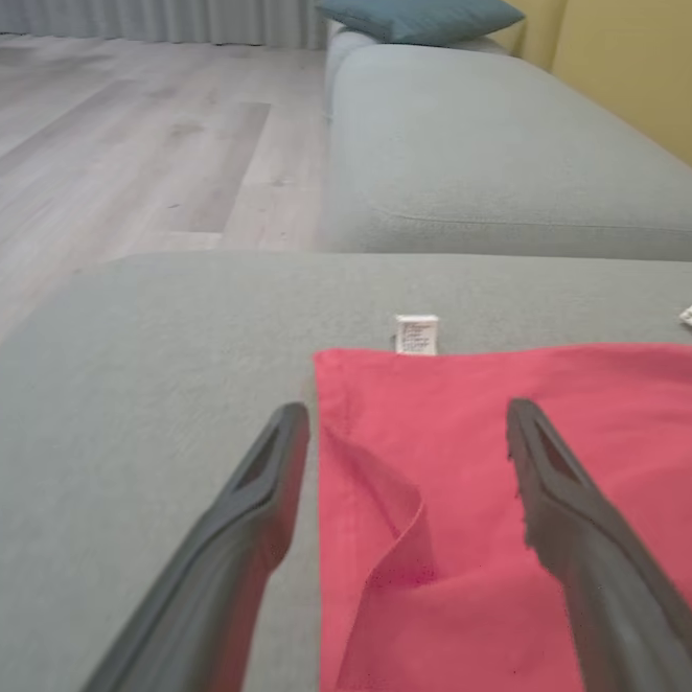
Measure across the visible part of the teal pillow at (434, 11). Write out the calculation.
Physical span ≈ 62.4 cm
Edges: (320, 11), (521, 11)
Span in the image = 521 − 320 = 201 px
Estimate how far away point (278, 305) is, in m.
0.355
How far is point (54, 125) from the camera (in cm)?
170.8
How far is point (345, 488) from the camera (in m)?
0.234
